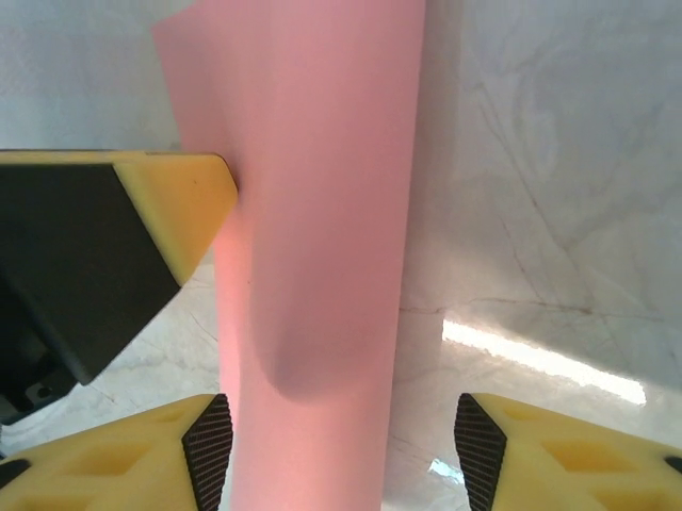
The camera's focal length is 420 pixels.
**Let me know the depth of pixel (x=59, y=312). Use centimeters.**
Its depth is about 9.6cm.

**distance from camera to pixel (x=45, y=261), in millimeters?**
It's 92mm away.

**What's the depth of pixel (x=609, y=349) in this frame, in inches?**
Somewhere near 3.9in.

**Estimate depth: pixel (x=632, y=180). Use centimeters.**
8.6cm.

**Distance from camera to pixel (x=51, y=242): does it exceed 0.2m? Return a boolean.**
False

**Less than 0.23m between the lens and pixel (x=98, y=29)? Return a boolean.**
True

